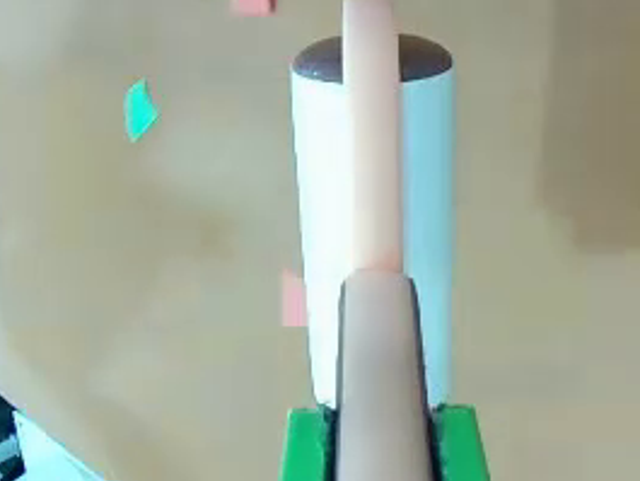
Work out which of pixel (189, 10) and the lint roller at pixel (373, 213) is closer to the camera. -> The lint roller at pixel (373, 213).
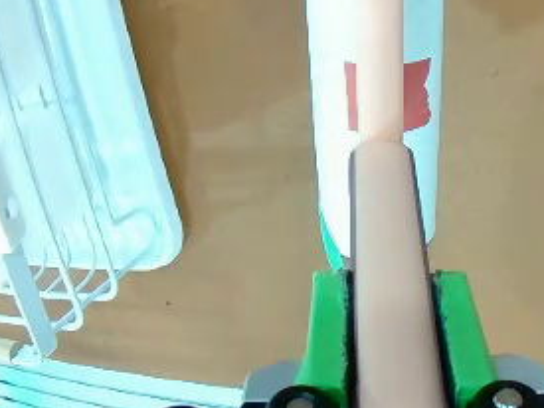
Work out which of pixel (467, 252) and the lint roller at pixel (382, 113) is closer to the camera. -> The lint roller at pixel (382, 113).
